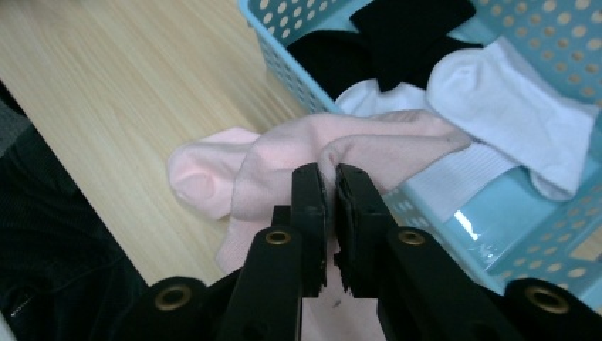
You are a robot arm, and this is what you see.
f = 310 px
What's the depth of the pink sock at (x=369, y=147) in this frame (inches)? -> 4.5 inches.
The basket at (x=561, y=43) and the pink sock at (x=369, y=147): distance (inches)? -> 10.0 inches.
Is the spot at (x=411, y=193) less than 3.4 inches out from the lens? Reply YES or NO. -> NO.
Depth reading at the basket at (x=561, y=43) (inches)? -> 10.0 inches.
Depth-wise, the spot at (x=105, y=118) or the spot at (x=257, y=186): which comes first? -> The spot at (x=257, y=186).
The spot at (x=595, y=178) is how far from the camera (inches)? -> 10.2 inches.
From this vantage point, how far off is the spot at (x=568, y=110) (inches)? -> 10.2 inches.
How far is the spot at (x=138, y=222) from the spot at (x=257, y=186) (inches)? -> 7.7 inches.
